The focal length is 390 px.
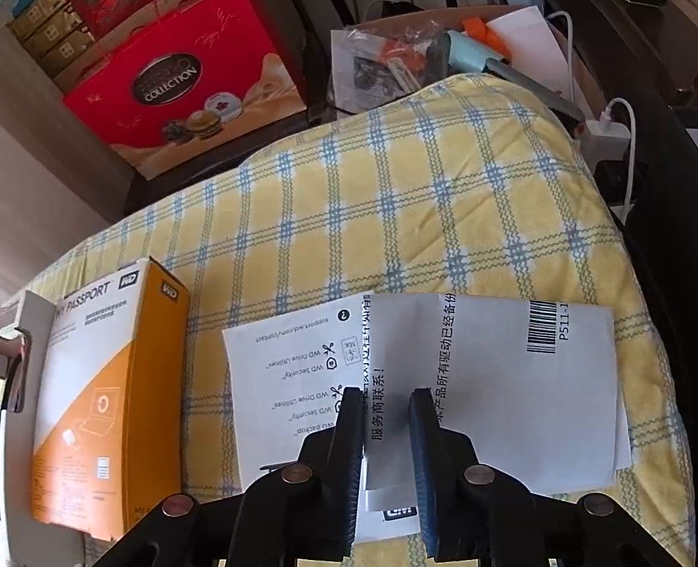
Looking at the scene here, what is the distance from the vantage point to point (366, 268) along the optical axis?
0.615 ft

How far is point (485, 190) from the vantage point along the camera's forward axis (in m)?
0.186

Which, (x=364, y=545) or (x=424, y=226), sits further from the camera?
(x=424, y=226)

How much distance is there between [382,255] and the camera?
0.616 feet

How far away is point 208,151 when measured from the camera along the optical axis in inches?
23.72

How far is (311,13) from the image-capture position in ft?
2.360

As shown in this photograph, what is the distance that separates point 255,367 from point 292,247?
0.232 ft

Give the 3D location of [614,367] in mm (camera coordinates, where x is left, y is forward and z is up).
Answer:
(-104, 126, -33)

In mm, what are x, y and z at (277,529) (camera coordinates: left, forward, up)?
(14, 59, -44)

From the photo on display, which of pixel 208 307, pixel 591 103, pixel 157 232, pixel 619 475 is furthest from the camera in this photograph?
pixel 591 103

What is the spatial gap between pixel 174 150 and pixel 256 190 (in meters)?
0.453

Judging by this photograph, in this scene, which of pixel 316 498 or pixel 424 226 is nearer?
pixel 316 498

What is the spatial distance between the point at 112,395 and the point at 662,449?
0.240 m

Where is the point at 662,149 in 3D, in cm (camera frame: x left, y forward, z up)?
(-16.3, 14.8, 7.4)

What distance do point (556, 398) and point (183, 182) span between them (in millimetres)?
626

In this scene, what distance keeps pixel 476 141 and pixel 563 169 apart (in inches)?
1.99

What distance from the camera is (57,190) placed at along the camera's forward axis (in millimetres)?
473

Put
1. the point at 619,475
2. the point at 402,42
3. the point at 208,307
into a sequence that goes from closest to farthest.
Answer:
the point at 619,475, the point at 208,307, the point at 402,42

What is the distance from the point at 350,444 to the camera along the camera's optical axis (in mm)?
89

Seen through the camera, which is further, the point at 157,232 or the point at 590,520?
the point at 157,232

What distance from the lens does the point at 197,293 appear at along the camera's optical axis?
0.220 meters

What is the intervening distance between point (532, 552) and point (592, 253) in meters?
0.143

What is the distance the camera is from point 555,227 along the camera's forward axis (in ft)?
0.539
